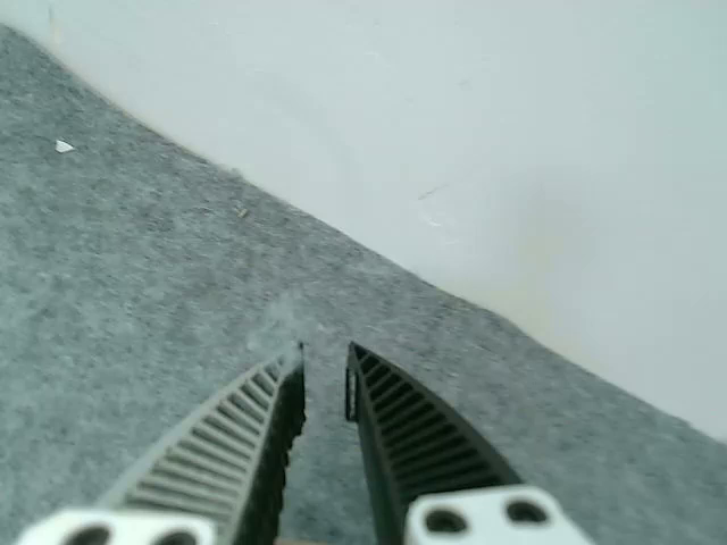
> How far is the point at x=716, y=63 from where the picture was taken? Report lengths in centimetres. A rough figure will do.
The depth is 19 centimetres.
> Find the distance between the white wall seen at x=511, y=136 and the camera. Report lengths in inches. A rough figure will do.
10 inches, roughly.
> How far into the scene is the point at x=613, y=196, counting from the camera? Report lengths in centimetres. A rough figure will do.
It's 24 centimetres away.
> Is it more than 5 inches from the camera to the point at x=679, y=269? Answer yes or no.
yes
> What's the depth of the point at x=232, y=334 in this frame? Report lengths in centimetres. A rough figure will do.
Its depth is about 21 centimetres.
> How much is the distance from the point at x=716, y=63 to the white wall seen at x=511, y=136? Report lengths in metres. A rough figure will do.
Approximately 0.08 metres.
